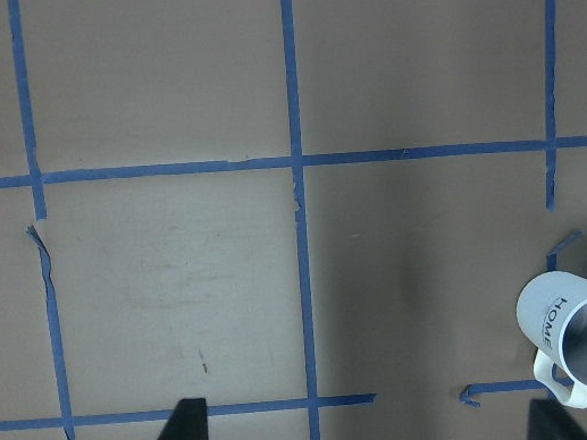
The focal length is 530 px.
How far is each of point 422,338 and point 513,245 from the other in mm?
127

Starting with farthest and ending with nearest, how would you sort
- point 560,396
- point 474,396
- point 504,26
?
point 474,396, point 504,26, point 560,396

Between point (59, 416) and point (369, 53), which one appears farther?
point (59, 416)

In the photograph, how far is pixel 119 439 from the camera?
0.529 meters

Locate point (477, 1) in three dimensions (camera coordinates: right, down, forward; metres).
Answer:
(0.168, -0.199, 0.472)

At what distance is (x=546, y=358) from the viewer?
1.637ft

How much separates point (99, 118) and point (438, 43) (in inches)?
12.51

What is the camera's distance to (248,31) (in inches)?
18.87

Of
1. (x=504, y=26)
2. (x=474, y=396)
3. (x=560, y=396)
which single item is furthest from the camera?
(x=474, y=396)

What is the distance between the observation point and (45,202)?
1.646ft

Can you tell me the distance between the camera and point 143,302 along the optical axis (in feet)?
1.679

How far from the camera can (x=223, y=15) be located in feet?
1.568

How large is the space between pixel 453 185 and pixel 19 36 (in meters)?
0.417

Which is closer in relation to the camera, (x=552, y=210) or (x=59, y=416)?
(x=552, y=210)

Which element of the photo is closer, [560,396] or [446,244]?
[560,396]

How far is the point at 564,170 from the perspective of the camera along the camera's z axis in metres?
0.489

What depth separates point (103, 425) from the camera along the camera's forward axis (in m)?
0.527

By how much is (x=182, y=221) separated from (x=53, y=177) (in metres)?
0.123

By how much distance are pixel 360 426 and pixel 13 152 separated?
1.382ft

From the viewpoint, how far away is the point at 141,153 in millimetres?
494

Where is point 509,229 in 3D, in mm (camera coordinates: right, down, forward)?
(208, 9, 497)

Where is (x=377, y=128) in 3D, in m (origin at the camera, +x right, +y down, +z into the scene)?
(0.078, -0.085, 0.488)

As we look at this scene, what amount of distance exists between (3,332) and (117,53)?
285mm
